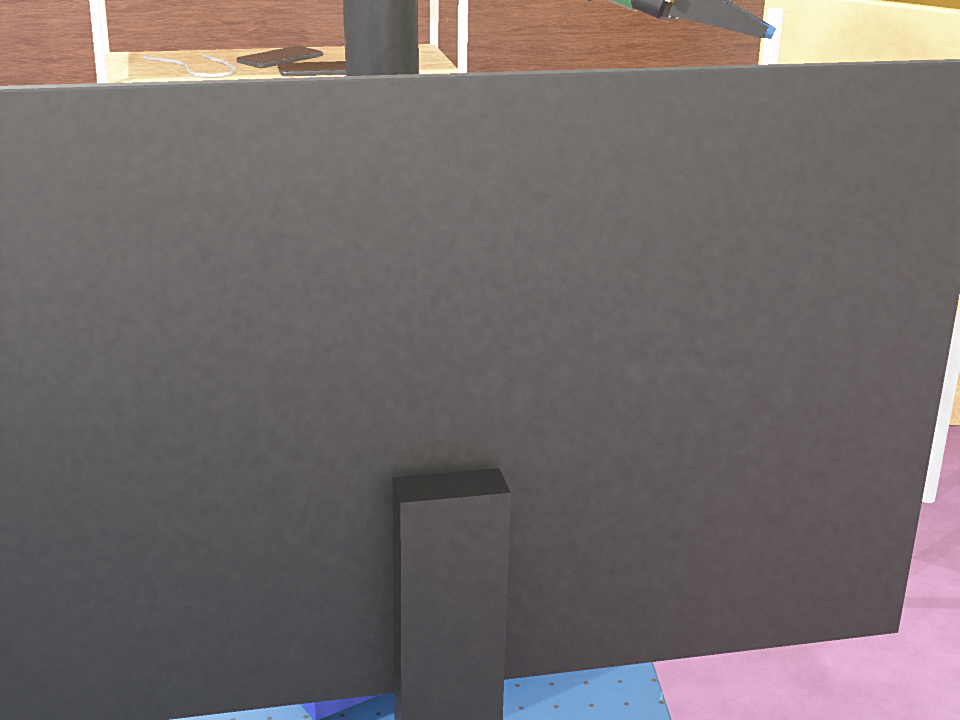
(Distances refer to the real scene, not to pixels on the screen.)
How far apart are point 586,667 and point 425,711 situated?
10.0 centimetres

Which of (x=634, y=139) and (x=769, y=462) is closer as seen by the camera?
(x=634, y=139)

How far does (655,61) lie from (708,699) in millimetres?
2298

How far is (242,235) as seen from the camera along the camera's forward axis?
24.37 inches

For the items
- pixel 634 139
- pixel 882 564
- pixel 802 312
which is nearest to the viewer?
pixel 634 139

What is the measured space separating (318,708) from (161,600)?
0.276 meters

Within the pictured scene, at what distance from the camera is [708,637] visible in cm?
77.5

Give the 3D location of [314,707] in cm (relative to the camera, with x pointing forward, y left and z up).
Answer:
(93.4, 11.3, -23.7)

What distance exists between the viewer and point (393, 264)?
64.0 cm

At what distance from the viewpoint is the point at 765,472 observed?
0.736 metres

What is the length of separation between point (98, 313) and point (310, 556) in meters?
0.168

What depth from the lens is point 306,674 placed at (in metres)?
0.728

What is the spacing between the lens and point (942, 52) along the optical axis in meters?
2.163

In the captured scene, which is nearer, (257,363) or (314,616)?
(257,363)

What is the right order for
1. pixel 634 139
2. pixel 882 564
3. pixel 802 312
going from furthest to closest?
pixel 882 564
pixel 802 312
pixel 634 139

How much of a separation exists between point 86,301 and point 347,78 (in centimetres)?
15.5

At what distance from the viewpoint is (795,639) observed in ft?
2.591

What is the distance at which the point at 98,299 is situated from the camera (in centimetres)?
61.7

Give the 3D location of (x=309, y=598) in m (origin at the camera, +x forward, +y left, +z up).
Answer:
(0.708, 0.088, -0.123)

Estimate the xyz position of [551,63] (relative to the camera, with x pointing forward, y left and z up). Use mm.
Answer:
(3743, -196, 811)

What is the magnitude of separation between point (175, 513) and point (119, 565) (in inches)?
1.55

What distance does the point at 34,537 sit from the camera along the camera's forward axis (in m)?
0.660
